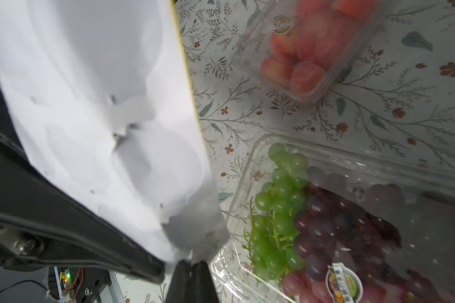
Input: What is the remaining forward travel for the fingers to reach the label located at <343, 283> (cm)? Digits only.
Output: 4.2
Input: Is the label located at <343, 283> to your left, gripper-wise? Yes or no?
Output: no
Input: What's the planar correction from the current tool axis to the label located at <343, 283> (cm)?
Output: right by 9.8, then down by 6.4
